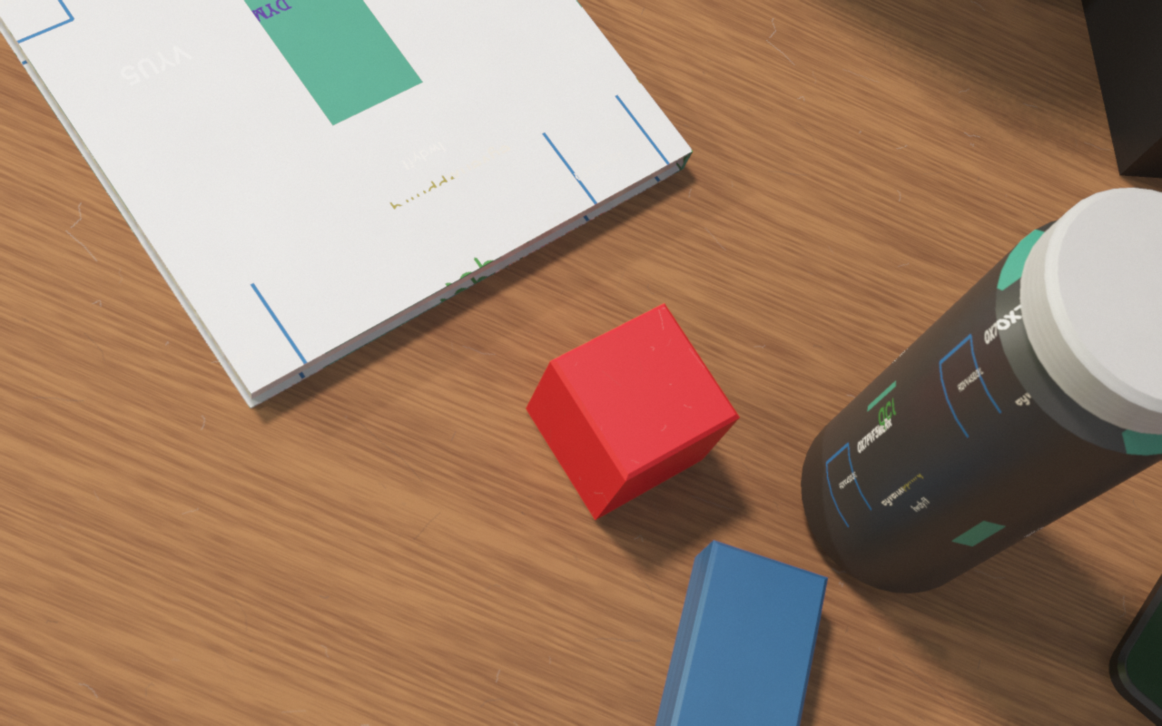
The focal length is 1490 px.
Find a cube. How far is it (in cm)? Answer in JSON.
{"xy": [630, 410], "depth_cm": 41.3}
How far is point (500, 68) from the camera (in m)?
0.480
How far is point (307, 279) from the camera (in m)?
0.437
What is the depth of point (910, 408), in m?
0.380
